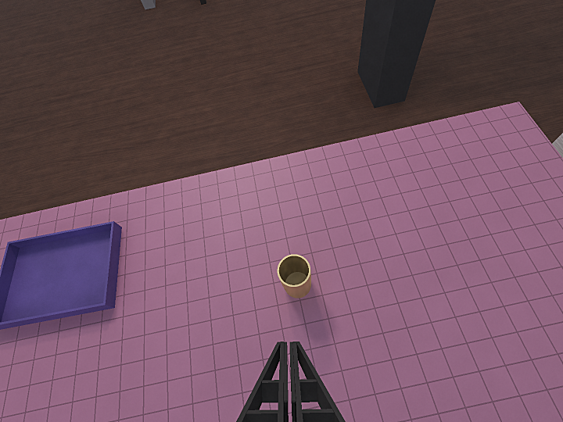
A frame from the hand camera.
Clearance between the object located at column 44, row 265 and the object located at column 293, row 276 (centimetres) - 20 centimetres
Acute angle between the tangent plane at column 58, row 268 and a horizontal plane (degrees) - 0°
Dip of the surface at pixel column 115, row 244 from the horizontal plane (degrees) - 89°
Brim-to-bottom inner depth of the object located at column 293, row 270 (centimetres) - 5 centimetres
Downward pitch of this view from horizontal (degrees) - 62°
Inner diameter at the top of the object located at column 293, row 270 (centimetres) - 3 centimetres
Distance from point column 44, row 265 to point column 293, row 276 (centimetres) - 32 centimetres
